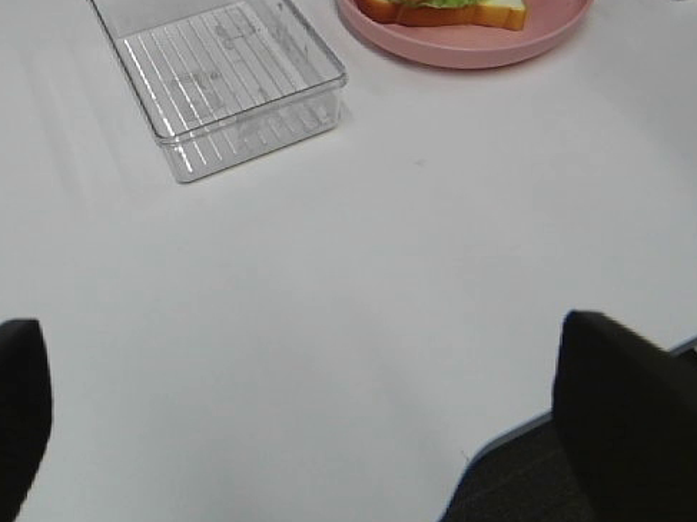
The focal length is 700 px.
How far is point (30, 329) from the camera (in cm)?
11.2
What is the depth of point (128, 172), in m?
0.482
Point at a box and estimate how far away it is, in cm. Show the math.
Position in the image: (235, 80)
Opposite edges: (135, 92), (299, 14)
Span in pixels = √((299 - 135)² + (92 - 14)²) = 182 px
True span ≈ 13.6 cm
Depth = focal length · true span / span in pixels = 700 · 13.6 / 182 = 52.3 cm
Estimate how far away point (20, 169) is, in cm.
48.7
